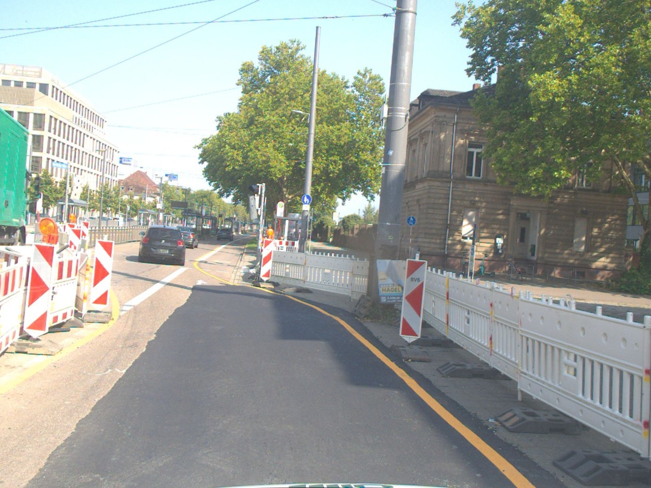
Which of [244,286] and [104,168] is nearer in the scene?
[244,286]

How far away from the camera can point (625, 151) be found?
1236 inches

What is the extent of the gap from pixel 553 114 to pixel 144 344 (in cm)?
2728

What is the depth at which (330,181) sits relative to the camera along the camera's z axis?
220ft

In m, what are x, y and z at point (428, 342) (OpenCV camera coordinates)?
(1.56, 1.42, 10.01)

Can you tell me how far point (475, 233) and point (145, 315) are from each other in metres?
32.9

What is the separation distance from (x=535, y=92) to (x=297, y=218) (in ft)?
57.2

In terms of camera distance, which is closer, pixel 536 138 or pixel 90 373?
pixel 90 373

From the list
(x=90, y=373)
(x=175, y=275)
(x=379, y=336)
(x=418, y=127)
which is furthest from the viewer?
(x=418, y=127)

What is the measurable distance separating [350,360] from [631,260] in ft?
110

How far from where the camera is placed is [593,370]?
5633 mm

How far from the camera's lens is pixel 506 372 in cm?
775

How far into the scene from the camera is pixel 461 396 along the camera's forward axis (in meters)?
8.91

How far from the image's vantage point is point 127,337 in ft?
31.7

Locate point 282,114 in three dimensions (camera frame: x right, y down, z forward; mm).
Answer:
(-3819, -11044, 58446)

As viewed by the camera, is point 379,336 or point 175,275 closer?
point 379,336

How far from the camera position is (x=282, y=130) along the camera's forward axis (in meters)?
54.8

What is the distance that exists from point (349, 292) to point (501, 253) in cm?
2748

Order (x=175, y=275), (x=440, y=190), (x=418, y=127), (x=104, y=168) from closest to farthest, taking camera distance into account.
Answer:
(x=175, y=275) < (x=104, y=168) < (x=440, y=190) < (x=418, y=127)

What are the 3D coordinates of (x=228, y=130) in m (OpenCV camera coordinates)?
(-8.19, -9.20, 55.47)

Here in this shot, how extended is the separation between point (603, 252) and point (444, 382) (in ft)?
127

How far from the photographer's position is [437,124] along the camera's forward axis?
1636 inches

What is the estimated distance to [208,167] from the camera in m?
57.8
